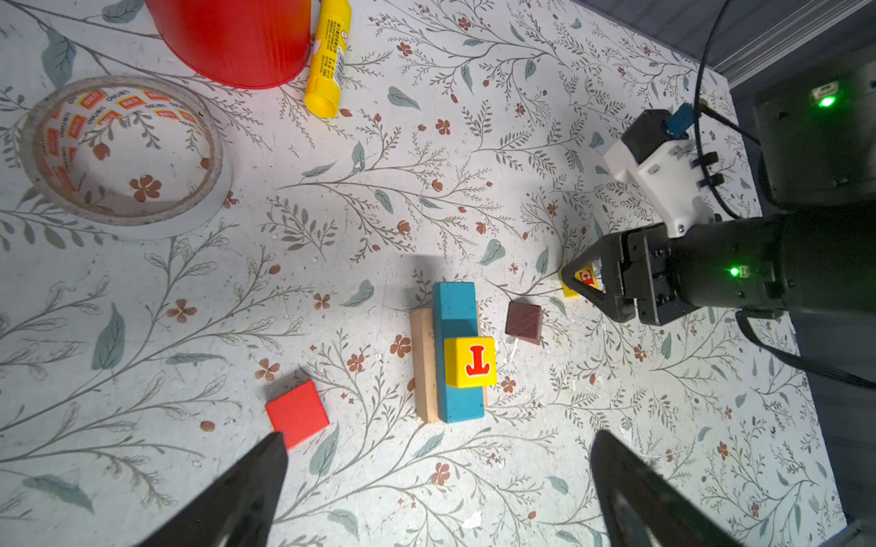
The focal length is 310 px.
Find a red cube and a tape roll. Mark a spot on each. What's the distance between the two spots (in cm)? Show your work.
Red cube: at (298, 413), depth ≈ 19.6 cm
Tape roll: at (123, 151), depth ≈ 20.0 cm
Gap across the image ≈ 19.5 cm
Depth gap = 20.0 - 19.6 = 0.4 cm
Total distance = √(gap across the image² + depth gap²) = √(19.5² + 0.4²) = 19.5 cm
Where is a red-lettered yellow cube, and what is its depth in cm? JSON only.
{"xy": [470, 363], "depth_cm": 19.6}
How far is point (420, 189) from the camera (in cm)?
28.0
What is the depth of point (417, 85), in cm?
30.1
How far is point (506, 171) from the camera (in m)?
0.325
